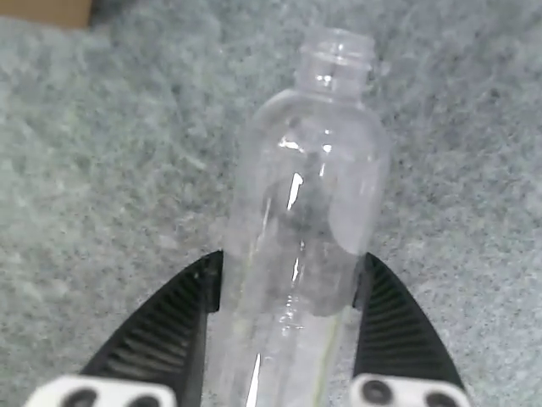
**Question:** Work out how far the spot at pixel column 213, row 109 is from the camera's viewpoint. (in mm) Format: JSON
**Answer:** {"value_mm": 123}

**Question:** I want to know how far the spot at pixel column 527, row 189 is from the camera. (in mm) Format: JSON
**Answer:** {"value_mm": 141}

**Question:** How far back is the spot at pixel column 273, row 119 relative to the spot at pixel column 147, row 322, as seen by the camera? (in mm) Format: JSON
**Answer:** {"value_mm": 24}

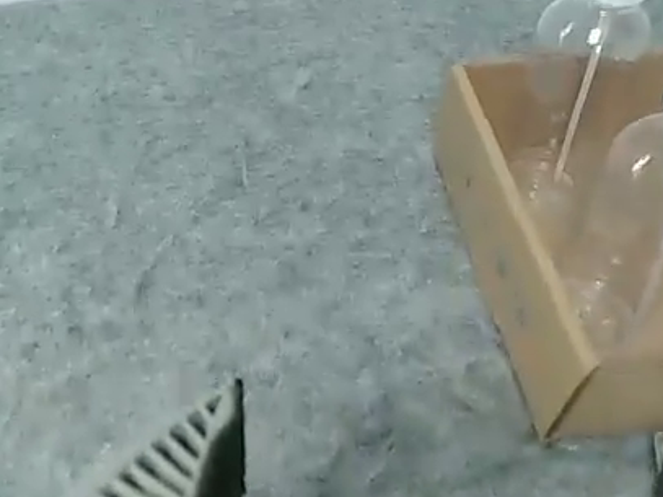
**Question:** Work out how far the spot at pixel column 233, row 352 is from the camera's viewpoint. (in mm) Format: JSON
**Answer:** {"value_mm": 301}

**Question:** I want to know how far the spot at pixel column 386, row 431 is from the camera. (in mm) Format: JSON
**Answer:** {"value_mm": 281}

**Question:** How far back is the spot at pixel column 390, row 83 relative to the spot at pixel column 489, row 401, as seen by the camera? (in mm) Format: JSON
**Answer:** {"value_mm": 138}

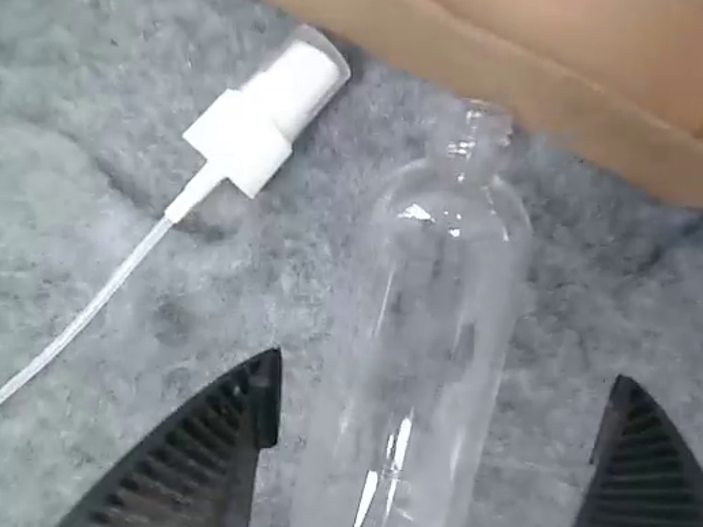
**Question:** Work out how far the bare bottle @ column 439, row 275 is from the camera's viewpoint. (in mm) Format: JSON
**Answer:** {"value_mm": 170}

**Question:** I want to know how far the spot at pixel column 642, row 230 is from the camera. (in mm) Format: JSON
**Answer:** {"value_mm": 171}

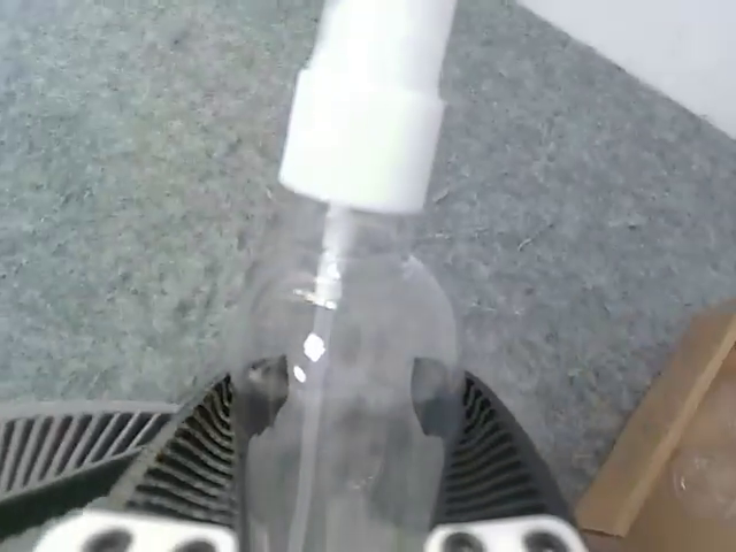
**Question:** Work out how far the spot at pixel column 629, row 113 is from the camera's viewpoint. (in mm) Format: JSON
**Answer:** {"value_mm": 451}

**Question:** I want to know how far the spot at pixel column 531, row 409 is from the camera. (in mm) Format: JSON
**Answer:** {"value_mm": 347}

